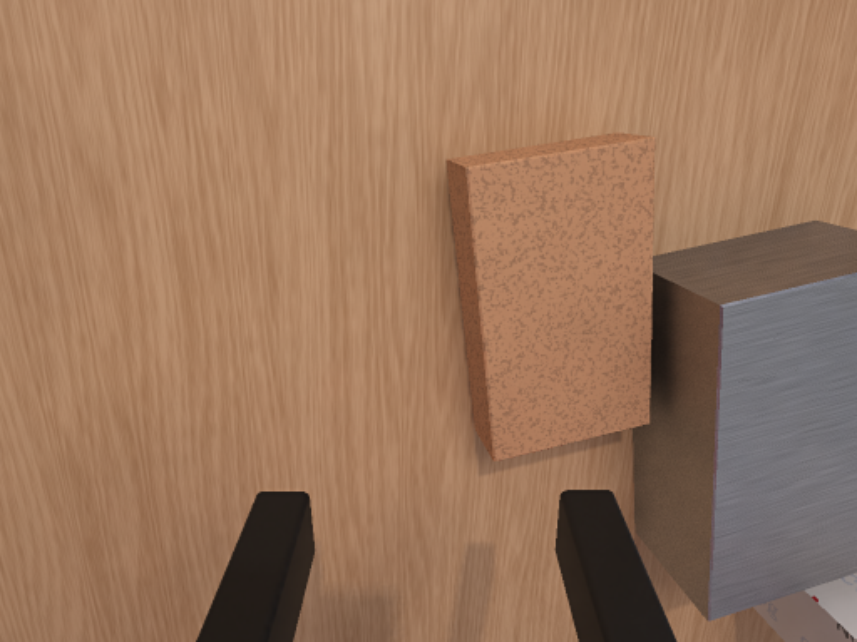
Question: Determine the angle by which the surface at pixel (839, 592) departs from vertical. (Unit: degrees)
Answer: around 0°

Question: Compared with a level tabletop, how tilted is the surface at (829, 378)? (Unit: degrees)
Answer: around 0°

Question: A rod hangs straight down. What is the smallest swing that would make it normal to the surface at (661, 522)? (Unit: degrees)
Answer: around 90°

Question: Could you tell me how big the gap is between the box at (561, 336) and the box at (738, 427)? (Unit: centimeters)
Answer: around 0.5cm

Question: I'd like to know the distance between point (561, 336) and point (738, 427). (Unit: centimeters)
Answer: around 7.5cm

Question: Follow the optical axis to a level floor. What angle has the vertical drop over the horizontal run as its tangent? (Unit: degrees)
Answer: around 66°

